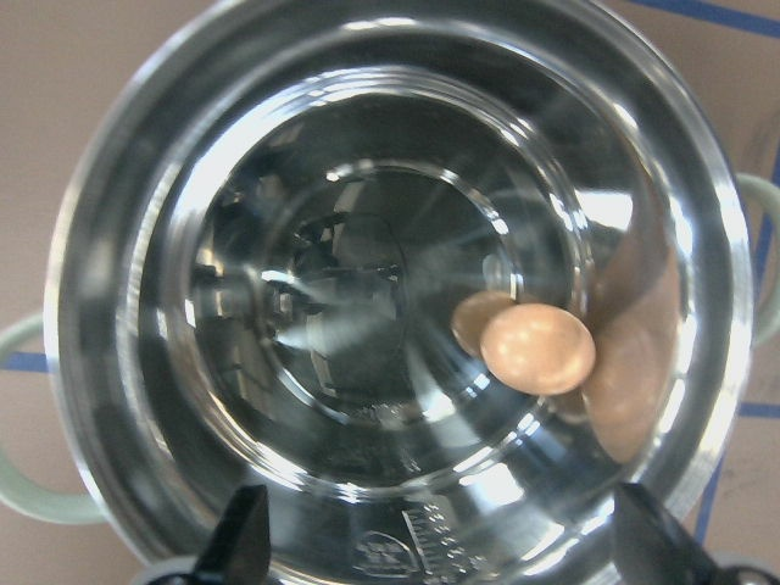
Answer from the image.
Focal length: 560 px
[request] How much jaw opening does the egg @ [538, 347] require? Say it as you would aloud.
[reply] Two inches
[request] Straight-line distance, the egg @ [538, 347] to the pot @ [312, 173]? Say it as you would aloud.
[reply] Five inches
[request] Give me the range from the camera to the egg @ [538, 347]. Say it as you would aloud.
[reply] Ten inches
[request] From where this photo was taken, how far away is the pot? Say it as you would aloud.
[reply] Ten inches
